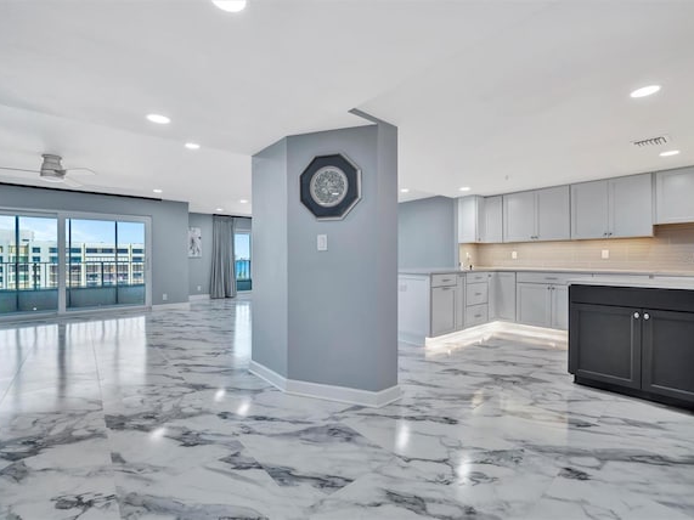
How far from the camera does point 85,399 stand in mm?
2894

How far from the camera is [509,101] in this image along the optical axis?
273 centimetres

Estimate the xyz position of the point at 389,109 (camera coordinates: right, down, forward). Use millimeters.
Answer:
(307, -1093, 2768)

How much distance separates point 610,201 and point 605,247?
0.69 metres

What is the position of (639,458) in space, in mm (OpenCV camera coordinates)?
(1560, 1060, 2061)

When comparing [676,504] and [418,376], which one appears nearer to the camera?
[676,504]

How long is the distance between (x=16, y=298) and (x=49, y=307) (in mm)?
554

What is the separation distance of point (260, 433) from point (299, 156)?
208 centimetres

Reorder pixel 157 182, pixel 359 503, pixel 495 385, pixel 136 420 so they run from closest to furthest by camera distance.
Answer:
pixel 359 503 < pixel 136 420 < pixel 495 385 < pixel 157 182

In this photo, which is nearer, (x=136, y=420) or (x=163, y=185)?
(x=136, y=420)

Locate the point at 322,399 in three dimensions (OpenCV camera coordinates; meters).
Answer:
(-0.19, 1.09, 2.96)

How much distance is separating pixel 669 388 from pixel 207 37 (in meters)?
3.68

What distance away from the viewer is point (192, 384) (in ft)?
10.7

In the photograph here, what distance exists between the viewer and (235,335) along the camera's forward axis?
5364mm

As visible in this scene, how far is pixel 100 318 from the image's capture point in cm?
670

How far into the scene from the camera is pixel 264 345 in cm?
348

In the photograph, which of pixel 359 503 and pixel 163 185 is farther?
pixel 163 185

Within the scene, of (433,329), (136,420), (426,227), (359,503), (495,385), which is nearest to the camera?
(359,503)

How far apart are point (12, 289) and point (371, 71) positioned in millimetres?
8139

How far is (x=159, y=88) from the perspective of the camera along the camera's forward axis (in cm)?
230

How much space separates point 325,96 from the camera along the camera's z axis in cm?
241

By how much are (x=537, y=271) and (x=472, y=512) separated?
15.1 ft

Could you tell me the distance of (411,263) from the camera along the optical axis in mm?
7604
